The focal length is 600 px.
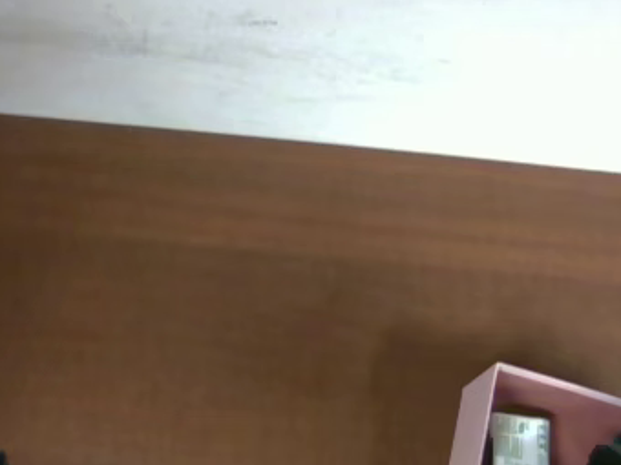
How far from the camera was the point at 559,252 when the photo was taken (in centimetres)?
66.7

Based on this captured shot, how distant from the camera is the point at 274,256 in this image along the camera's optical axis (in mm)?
642

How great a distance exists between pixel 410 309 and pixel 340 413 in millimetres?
134

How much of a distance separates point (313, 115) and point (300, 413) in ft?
1.08

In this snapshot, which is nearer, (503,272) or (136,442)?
(136,442)

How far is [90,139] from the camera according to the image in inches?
27.59

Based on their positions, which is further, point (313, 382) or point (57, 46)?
point (57, 46)

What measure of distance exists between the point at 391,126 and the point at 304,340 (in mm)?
266

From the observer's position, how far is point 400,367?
589 mm

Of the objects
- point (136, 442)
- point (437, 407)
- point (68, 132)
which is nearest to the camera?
point (136, 442)

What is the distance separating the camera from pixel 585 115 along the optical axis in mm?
648

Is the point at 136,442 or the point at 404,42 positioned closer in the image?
the point at 136,442

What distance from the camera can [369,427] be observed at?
0.56m

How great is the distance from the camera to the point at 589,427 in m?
0.56

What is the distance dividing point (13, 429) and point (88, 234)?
8.32 inches

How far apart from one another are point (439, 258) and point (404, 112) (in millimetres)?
165

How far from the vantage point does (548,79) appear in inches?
23.76

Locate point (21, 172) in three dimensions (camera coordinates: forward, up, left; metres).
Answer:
(0.673, 0.068, 0.327)

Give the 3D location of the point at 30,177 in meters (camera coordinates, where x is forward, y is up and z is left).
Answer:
(0.670, 0.061, 0.315)

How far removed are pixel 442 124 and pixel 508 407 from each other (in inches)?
12.39

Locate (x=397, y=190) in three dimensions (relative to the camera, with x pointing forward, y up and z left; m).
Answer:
(0.694, 0.048, -0.101)

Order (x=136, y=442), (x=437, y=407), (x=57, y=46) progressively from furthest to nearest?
(x=57, y=46)
(x=437, y=407)
(x=136, y=442)

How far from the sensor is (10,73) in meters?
0.65
